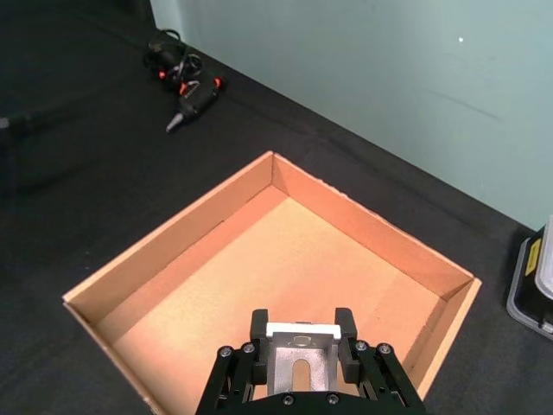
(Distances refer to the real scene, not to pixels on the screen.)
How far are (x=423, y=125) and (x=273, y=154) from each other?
1.415 ft

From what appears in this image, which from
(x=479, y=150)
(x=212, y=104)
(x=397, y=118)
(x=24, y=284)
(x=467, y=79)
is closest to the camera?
(x=24, y=284)

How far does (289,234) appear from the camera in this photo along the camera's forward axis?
30.4 cm

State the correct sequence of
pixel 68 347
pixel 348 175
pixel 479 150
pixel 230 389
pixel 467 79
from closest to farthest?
pixel 230 389, pixel 68 347, pixel 348 175, pixel 467 79, pixel 479 150

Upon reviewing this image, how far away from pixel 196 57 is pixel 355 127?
1.403 ft

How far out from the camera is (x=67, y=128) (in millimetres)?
377

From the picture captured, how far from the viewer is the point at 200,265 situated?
27.6 cm

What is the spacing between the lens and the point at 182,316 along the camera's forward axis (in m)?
0.248

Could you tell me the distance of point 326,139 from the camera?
0.395 meters

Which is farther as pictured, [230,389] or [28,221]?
[28,221]

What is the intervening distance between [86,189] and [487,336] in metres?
0.366

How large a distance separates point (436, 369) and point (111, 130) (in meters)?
0.380

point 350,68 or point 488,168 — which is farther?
point 350,68

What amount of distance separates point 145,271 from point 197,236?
0.051 meters

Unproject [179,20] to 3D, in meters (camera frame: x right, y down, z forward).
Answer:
(-0.271, -0.529, 0.949)

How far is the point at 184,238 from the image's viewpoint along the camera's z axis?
0.273 meters

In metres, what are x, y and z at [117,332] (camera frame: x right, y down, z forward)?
(-0.111, 0.087, 0.237)

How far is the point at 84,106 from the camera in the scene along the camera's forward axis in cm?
40.6

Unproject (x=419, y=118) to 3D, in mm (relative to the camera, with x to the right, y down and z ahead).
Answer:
(266, -166, 627)

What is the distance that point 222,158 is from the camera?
0.365m

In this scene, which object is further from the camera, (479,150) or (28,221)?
(479,150)

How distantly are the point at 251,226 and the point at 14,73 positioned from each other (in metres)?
0.396

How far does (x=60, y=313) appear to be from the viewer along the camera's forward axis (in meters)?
0.244
